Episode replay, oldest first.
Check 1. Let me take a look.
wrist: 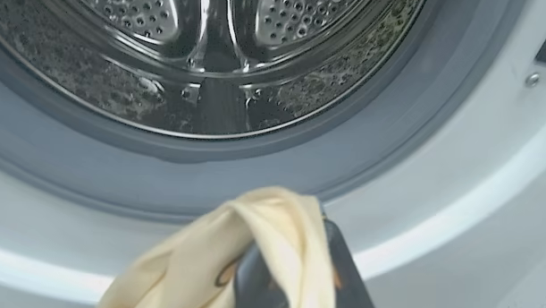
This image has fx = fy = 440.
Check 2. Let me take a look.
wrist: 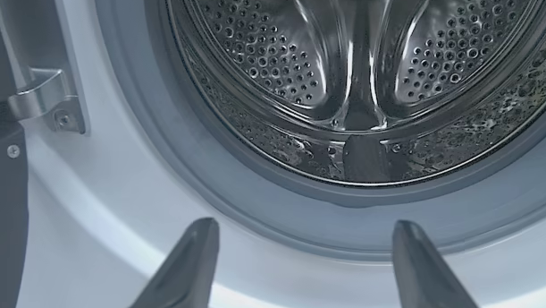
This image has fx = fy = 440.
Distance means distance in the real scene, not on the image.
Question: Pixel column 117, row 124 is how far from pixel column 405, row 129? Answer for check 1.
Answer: approx 22.1 centimeters

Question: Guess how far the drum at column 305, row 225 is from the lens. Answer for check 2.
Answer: 34.9 centimeters from the camera.

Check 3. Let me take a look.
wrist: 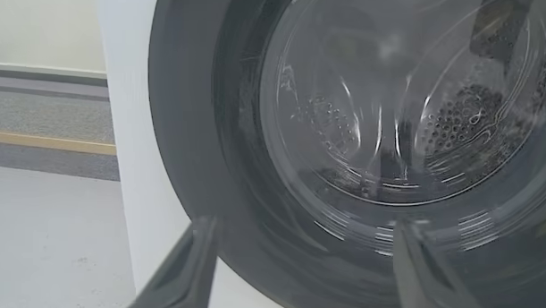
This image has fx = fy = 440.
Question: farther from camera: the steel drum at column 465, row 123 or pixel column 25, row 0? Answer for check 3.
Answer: Probably pixel column 25, row 0.

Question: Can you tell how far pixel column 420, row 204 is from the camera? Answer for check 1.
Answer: Pixel column 420, row 204 sits about 32.8 centimeters away.

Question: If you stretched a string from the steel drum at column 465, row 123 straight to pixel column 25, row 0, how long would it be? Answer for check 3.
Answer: 123.9 centimeters or so.

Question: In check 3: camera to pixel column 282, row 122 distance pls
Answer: Roughly 44.5 centimeters.

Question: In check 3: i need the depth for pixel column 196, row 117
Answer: The depth is 40.9 centimeters.

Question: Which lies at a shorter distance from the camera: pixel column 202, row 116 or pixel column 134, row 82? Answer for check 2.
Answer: I'd say pixel column 134, row 82.

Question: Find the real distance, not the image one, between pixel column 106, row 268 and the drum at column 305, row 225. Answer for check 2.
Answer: Close to 16.5 centimeters.

